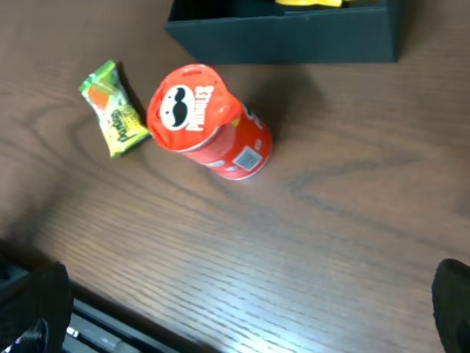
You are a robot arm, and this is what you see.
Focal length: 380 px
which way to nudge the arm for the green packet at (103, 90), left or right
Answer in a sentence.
In this image, the green packet at (103, 90) sits on the gripper's left.
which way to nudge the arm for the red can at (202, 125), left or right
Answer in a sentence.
In this image, the red can at (202, 125) sits on the gripper's left.
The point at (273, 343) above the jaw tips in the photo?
No.
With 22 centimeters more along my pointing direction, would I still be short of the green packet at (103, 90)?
Yes.
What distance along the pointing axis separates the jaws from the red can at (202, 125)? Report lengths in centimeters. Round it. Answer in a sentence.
The red can at (202, 125) lies ahead of the gripper tips, along the gripper axis, by 19 centimeters.
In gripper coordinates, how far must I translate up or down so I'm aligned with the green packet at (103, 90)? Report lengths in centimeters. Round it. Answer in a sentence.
The gripper's vertical error to the green packet at (103, 90), expressed in its own frame, is 4 centimeters down.
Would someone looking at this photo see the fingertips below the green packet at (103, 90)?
Yes.
